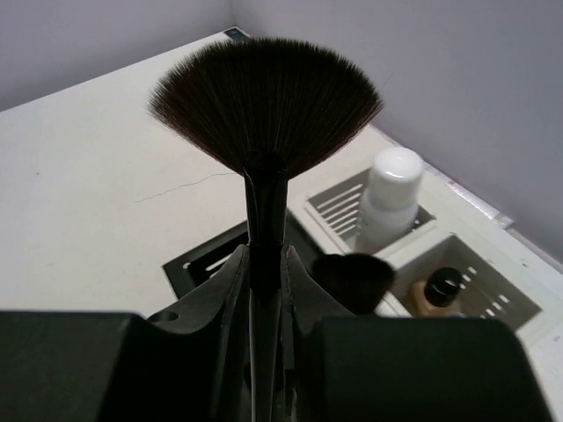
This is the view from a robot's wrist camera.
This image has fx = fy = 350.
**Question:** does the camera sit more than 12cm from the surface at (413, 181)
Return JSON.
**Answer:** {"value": true}

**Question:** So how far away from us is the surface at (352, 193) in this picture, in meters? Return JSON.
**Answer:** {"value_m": 0.328}

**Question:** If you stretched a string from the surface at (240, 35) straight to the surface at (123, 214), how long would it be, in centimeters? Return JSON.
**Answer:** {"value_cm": 53.5}

